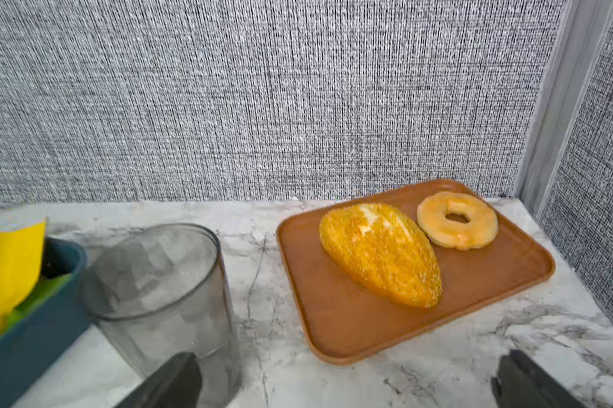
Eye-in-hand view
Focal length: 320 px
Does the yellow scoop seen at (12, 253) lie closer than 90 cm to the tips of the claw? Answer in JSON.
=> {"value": true}
